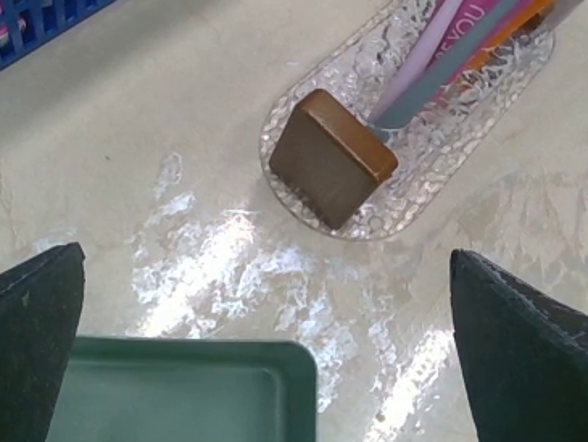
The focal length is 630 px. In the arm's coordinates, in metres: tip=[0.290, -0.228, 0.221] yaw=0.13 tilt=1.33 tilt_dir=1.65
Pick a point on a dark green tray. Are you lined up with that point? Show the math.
Dark green tray: at (179, 441)
Spot straight below the gripper: (202, 389)
Offset right in the picture ≈ -0.009 m
Offset up in the picture ≈ -0.025 m
Picture right, in the arm's axes = (cos(yaw), sin(yaw)) = (cos(0.13), sin(0.13)) = (0.992, 0.130)
Picture up, in the arm's axes = (-sin(yaw), cos(yaw)) = (-0.130, 0.992)
Move = offset right × picture right + offset up × picture up = -0.009 × (0.992, 0.130) + (-0.025) × (-0.130, 0.992) = (-0.006, -0.026) m
Goal = tip + move = (0.290, -0.228) + (-0.006, -0.026) = (0.284, -0.254) m
Distance to move = √((-0.006)² + (-0.026)²) = 0.027 m
Lined up (within 0.02 m)? 0.027 ≥ 0.02, so no
